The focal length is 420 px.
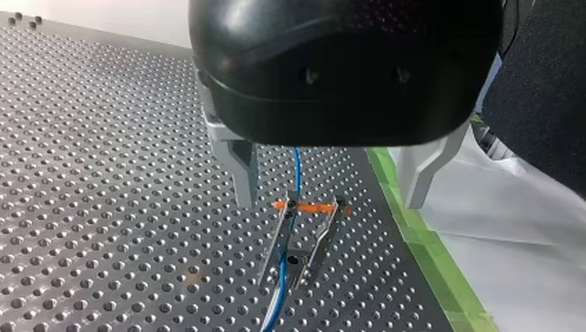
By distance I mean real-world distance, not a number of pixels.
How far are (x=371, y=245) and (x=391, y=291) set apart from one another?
0.06 m

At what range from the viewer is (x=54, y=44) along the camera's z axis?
2.128 ft

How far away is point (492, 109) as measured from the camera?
2.870ft

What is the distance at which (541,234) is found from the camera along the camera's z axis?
0.58 metres

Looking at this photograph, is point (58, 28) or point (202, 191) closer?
point (202, 191)

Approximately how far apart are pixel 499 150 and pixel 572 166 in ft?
0.46

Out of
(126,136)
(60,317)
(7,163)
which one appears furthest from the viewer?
(126,136)

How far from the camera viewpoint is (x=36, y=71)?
569mm

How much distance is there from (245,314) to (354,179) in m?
0.27

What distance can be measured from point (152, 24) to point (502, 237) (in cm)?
70.9

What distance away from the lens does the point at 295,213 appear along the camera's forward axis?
0.671 feet

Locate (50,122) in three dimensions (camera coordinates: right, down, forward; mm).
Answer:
(-283, -65, 483)

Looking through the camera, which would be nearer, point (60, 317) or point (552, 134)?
point (60, 317)

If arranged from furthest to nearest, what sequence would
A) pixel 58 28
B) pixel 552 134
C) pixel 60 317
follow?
pixel 552 134 > pixel 58 28 > pixel 60 317

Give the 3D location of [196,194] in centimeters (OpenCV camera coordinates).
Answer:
(-10.7, 1.6, 44.7)

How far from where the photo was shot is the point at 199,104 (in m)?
0.62

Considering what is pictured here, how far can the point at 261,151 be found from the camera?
556mm

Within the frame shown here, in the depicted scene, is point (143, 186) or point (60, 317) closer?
point (60, 317)

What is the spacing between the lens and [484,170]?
74.1 cm

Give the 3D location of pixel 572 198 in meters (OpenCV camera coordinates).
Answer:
(0.475, 0.034, 0.728)

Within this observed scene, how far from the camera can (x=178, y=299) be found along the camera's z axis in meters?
0.34

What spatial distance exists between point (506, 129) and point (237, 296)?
68.8 centimetres

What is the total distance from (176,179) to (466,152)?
0.56 meters
